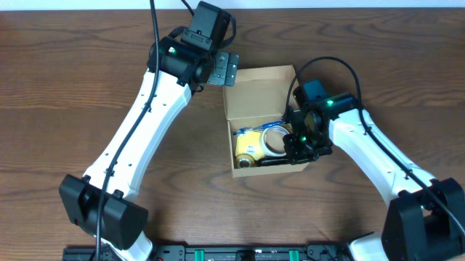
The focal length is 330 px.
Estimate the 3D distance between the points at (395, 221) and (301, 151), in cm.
31.7
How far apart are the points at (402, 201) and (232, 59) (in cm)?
40.6
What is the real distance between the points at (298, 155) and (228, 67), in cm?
24.5
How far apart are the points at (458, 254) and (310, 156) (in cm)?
33.5
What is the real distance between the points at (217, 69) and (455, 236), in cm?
46.6
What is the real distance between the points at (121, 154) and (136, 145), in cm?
2.1
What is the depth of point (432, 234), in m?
0.444
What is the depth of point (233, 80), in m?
0.675
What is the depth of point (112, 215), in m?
0.403
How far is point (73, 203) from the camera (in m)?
0.420
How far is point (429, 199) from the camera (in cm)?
45.8
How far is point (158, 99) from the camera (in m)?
0.451
